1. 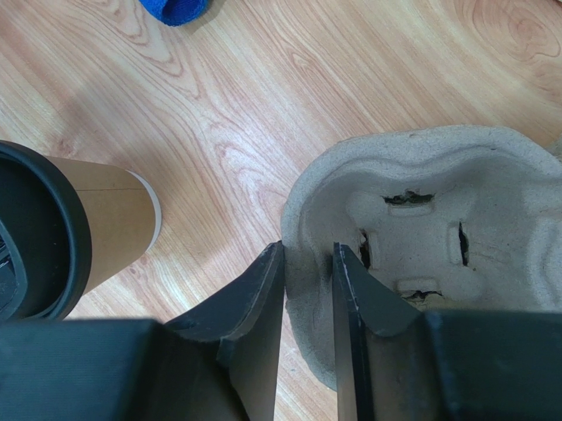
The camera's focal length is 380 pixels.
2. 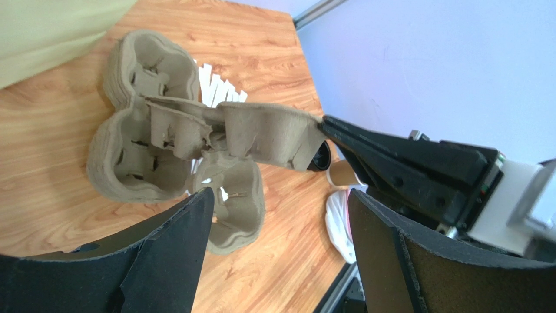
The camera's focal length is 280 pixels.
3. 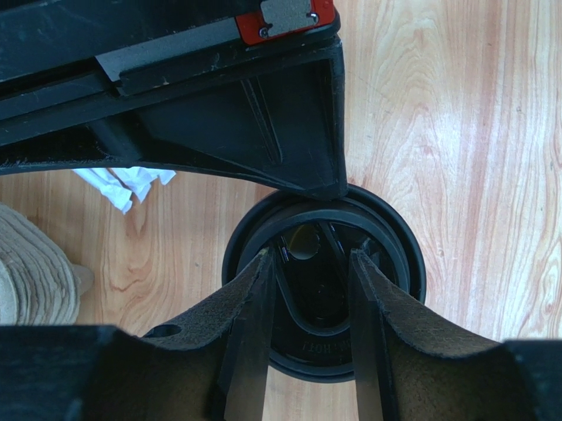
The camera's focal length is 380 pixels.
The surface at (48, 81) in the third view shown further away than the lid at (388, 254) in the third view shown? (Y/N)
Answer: N.
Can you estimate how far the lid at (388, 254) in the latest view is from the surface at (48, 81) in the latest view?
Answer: 0.124 m.
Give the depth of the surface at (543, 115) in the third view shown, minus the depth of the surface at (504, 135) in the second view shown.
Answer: -0.447 m.
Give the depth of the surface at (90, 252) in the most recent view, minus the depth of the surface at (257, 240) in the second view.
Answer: -0.248 m.
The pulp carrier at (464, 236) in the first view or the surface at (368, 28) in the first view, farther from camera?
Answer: The surface at (368, 28) in the first view.
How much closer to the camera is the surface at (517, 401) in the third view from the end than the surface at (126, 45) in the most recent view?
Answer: 0.044 m.
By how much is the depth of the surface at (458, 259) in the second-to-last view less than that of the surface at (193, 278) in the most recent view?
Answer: 0.216 m.
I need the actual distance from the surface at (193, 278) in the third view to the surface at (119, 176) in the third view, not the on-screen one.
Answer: 0.091 m.
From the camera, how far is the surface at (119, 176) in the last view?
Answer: 0.282 m.
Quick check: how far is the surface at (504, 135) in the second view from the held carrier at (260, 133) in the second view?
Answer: 0.703 m.
